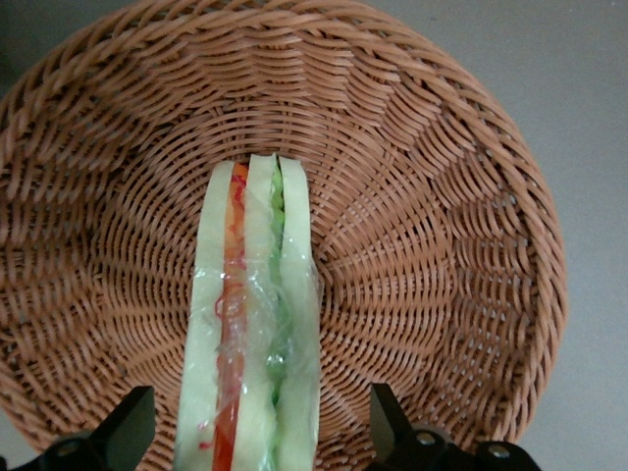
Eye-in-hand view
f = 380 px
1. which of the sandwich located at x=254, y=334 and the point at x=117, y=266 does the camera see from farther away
point at x=117, y=266
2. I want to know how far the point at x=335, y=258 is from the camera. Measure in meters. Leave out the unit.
0.217
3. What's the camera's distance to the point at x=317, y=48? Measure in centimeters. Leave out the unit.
17.4
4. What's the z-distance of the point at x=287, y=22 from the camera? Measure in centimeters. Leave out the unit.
16.1
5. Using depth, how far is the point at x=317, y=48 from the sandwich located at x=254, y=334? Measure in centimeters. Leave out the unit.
13.2
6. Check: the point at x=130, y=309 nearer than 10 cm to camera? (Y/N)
N
